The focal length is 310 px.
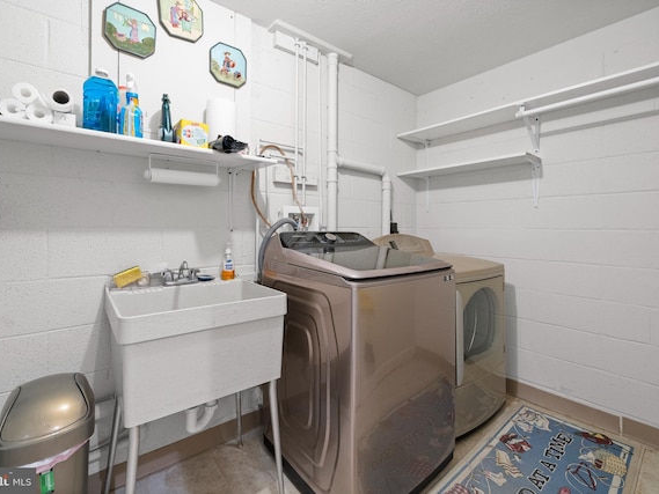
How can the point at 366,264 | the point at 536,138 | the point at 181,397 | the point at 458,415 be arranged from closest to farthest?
1. the point at 181,397
2. the point at 366,264
3. the point at 458,415
4. the point at 536,138

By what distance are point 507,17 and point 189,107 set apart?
1.86 m

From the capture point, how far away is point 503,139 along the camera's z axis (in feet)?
7.62

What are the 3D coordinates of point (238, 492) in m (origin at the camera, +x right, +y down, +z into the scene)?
(-0.41, 1.10, 1.38)

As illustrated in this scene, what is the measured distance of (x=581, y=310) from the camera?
6.38 feet

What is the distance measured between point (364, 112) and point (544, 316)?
1971 mm

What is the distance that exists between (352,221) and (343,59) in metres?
1.18

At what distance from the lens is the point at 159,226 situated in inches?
59.7

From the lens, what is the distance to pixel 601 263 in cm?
187

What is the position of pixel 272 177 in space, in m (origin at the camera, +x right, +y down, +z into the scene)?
(-0.35, -0.43, 1.91)

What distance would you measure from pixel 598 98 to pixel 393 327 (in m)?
1.84

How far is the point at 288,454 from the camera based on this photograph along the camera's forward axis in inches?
57.8

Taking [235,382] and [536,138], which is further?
[536,138]

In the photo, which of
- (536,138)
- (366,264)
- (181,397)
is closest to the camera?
(181,397)

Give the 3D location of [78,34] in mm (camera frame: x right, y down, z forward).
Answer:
(-1067, -905, 1297)

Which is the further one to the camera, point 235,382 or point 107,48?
point 107,48

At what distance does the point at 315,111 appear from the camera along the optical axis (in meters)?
2.14

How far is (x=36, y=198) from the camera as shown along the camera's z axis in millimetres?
1230

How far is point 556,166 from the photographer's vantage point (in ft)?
6.69

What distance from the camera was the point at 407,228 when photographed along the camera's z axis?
9.16 ft

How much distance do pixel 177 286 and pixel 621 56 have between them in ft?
9.06

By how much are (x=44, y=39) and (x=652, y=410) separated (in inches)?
135

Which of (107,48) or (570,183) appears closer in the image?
(107,48)
